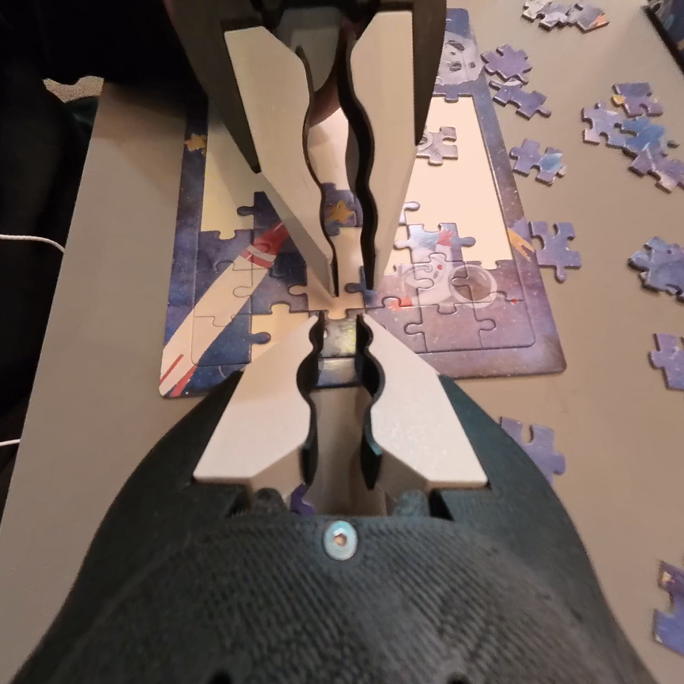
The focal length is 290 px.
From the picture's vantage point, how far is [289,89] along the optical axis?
0.103 m

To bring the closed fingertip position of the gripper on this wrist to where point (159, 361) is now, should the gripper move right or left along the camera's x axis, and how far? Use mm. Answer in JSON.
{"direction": "left", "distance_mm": 95}

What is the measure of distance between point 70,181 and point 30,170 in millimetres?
20

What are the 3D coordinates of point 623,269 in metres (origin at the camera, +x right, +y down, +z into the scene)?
(0.173, -0.044, 0.176)

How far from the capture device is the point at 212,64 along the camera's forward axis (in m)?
0.096

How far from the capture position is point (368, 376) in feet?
0.354

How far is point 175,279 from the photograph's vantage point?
162 mm

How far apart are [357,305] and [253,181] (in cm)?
10.6

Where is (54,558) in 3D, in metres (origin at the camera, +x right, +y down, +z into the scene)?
(-0.125, 0.094, 0.124)

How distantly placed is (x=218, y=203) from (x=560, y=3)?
0.336 metres

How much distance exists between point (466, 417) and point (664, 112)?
12.28 inches

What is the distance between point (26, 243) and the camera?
6.97 inches

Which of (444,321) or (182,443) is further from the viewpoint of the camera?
(444,321)

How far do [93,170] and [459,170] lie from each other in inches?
9.24

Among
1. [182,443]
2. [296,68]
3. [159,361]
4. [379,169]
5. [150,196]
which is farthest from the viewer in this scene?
[150,196]

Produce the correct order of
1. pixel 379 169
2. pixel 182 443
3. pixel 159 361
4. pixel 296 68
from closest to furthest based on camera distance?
pixel 182 443, pixel 296 68, pixel 379 169, pixel 159 361

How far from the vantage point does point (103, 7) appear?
0.170m

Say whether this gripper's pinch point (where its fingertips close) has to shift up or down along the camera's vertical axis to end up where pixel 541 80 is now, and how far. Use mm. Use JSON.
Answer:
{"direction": "up", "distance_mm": 185}

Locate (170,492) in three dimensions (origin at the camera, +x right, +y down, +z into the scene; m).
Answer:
(-0.036, 0.032, 0.061)

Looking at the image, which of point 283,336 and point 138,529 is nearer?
point 138,529

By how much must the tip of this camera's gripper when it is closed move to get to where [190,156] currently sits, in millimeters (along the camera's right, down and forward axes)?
(-98, -106, 33)

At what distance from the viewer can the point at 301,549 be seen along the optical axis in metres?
0.049

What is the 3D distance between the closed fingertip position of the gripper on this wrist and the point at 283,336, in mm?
34

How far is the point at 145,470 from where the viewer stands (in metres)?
0.065

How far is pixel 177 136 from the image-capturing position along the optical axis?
19.0 cm

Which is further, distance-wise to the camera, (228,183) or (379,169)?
(228,183)

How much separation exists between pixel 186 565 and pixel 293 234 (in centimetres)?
11.8
